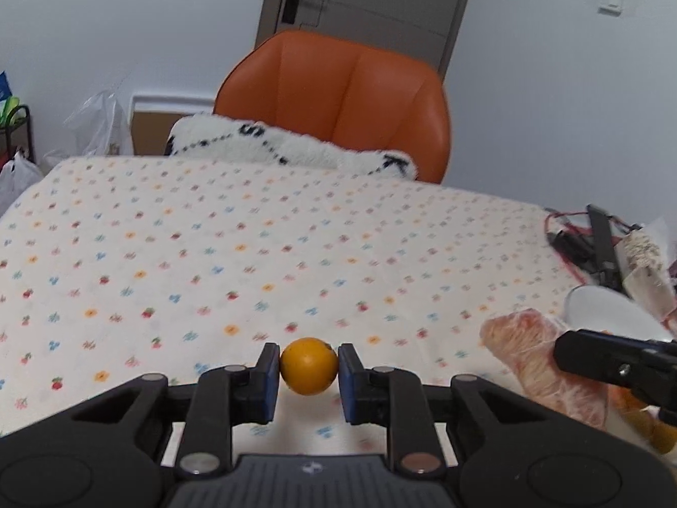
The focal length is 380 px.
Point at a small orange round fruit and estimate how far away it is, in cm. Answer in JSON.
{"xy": [307, 360], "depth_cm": 14.1}
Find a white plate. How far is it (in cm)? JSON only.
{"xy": [592, 307], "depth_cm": 27.3}
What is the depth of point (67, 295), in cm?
20.5
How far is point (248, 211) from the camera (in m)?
0.335
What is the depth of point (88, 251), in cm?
24.3
